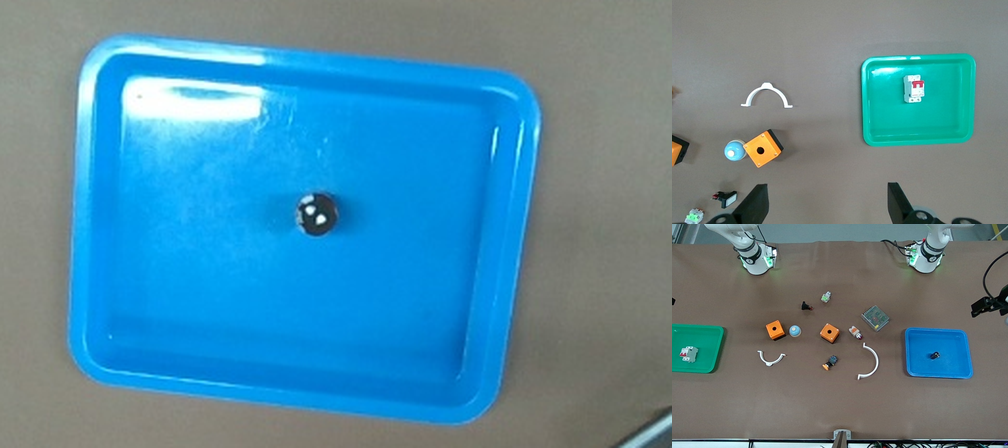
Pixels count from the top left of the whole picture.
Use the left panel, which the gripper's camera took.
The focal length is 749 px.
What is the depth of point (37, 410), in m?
0.62
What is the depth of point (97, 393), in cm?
61.5
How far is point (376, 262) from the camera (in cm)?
58.3
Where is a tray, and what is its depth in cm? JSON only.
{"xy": [145, 339], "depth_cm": 60.3}
